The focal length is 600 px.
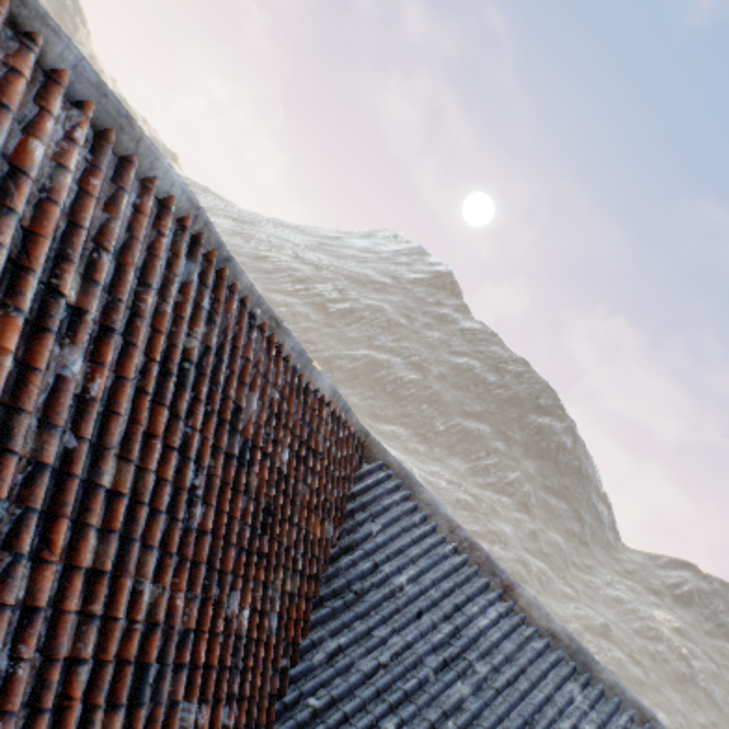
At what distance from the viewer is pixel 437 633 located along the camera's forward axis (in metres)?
6.00

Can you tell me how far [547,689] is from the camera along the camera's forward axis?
567 centimetres

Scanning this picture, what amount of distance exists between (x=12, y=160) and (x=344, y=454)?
187 inches

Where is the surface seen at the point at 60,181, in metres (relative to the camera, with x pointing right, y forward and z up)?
(-1.54, 3.39, 0.91)

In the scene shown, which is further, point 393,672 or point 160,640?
point 393,672

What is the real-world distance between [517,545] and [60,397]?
251 feet

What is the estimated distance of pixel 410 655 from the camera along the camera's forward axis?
226 inches

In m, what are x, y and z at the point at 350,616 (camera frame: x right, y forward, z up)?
(-0.14, 5.93, -2.63)

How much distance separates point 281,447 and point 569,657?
3897 mm

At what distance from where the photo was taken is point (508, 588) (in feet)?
21.6

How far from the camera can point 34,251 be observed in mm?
3170

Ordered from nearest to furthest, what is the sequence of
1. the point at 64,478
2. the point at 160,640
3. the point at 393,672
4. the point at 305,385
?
the point at 64,478
the point at 160,640
the point at 393,672
the point at 305,385

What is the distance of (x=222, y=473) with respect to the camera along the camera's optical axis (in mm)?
4638

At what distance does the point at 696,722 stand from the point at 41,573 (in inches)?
3252

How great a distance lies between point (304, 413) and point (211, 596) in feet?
7.75

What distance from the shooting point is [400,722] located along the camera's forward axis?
202 inches

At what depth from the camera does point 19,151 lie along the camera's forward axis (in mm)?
3206

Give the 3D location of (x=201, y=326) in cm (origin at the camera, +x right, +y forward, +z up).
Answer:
(-114, 447, 24)

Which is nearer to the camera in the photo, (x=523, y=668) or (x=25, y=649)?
(x=25, y=649)

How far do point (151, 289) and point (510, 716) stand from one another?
5008mm

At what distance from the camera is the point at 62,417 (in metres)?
3.17

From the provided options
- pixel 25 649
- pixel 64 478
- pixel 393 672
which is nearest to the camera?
pixel 25 649

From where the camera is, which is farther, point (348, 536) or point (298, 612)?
point (348, 536)
